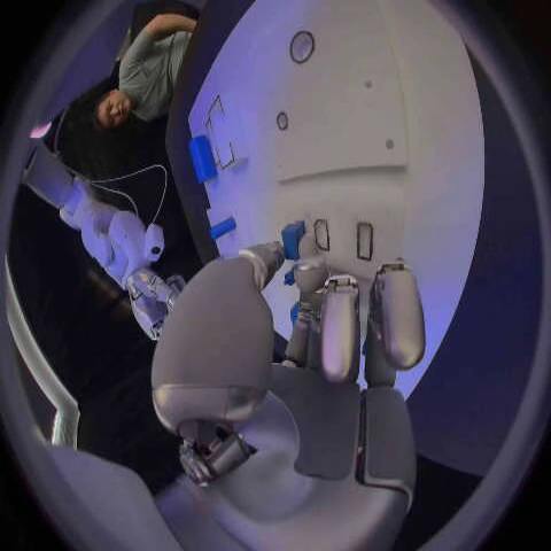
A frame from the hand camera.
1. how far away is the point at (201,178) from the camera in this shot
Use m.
Looks like 0.209 meters.
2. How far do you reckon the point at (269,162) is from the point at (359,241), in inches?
It's about 4.1 inches.
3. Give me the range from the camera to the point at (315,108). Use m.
Roughly 0.084 meters.
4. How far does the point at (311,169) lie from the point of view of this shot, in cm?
The camera is 10.9 centimeters from the point at (311,169).
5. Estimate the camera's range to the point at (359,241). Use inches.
About 4.2 inches from the camera.
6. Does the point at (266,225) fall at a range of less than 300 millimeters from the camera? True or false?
true
